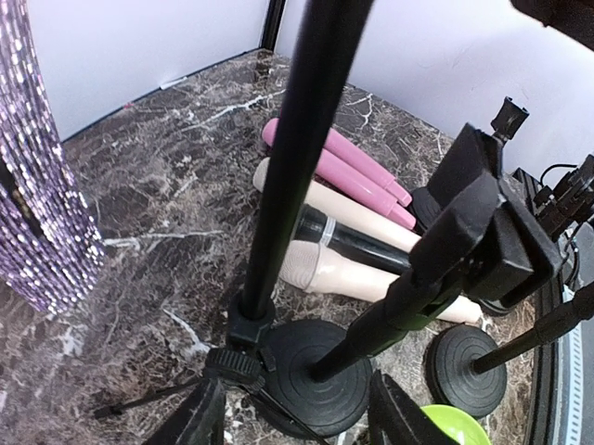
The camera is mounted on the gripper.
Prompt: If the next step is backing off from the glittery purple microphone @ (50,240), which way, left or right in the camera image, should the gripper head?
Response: Right

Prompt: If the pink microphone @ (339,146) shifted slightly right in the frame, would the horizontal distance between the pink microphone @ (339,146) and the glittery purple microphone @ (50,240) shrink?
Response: No

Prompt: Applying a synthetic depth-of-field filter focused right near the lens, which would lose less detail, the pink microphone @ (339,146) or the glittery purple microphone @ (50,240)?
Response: The glittery purple microphone

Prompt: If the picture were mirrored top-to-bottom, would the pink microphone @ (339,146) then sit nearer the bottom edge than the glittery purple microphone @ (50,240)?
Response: Yes

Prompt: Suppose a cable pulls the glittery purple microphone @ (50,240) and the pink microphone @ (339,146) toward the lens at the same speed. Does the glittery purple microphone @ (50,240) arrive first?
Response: Yes

